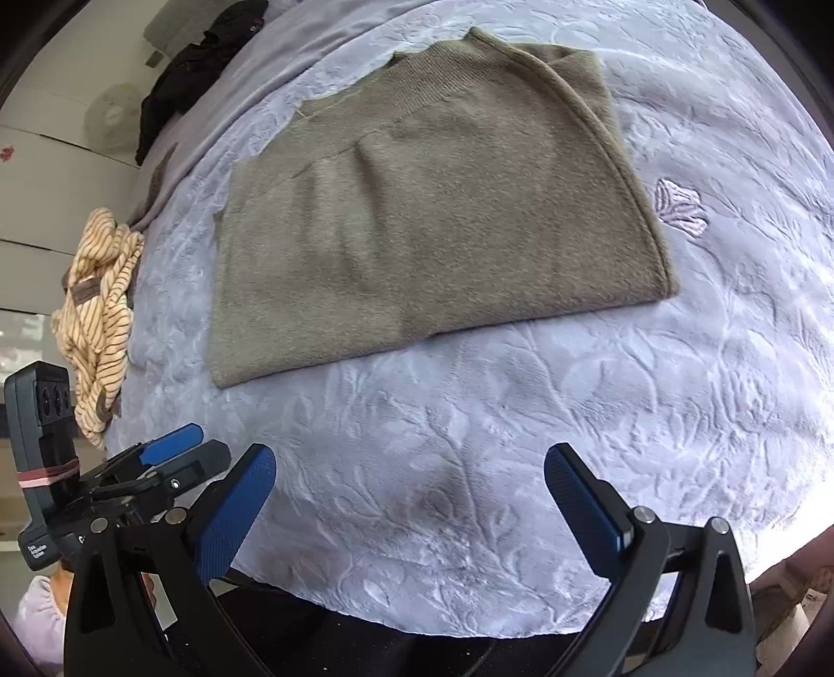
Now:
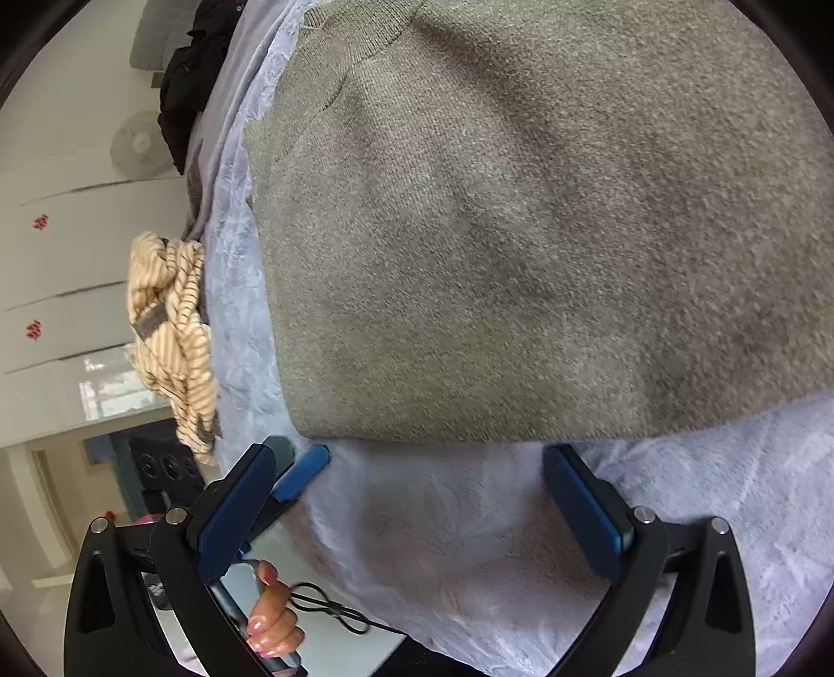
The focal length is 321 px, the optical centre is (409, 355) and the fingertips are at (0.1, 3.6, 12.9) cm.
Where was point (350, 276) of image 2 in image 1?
[280, 277]
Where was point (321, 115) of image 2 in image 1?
[289, 181]
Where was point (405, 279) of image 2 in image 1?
[309, 280]
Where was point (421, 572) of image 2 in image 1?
[286, 462]
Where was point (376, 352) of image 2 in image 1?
[284, 319]
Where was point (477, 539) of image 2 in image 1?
[322, 427]
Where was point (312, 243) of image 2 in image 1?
[261, 255]
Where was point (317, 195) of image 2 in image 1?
[272, 228]
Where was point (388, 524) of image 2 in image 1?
[266, 437]
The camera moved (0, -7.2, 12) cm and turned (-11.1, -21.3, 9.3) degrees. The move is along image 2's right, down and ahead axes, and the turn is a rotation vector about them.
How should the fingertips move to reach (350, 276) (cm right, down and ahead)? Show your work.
Same point in image 1: (280, 277)
Lens distortion: too large to triangulate
Depth by eye ≈ 15.3 cm
Right of the camera ≈ -2.9 cm
Down from the camera ≈ -3.9 cm
Offset = (right, down, depth) − fingertips = (-2.9, -3.9, 15.3) − (0.1, 3.6, 12.9) = (-3.0, -7.5, 2.4) cm
Is that point where the fingertips would close? no
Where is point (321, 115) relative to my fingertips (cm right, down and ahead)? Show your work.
Same point in image 1: (289, 181)
Lens distortion: too large to triangulate
Depth by eye ≈ 14.1 cm
Right of the camera ≈ -5.1 cm
Down from the camera ≈ -13.8 cm
Offset = (right, down, depth) − fingertips = (-5.1, -13.8, 14.1) − (0.1, 3.6, 12.9) = (-5.2, -17.4, 1.2) cm
Is that point where the fingertips would close? no
